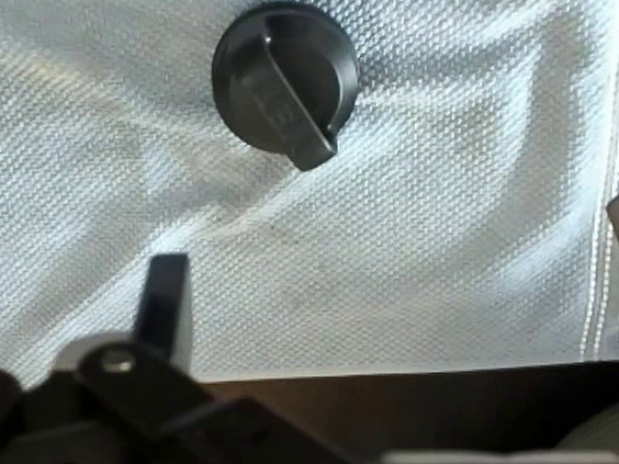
Operator: What is the distance between the camera and point (272, 95) (inches)? Digits only.
Robot: 14.6
Operator: Could you check which is nearer to the camera, point (328, 197) or point (146, 318)?
Robot: point (146, 318)
Operator: What depth does the camera see point (273, 259) at (inches)? Digits only.
Robot: 20.3
Operator: quick q: point (425, 372) under 30 inches from the cam? Write 1 for yes and 0 for no.
Robot: 1
Operator: Is it point (76, 449) or point (6, 210) that's closer to the camera?
Robot: point (76, 449)
Operator: What is the distance between point (273, 259) and point (6, 210), measured point to point (inches)? Digits only.
Robot: 6.7
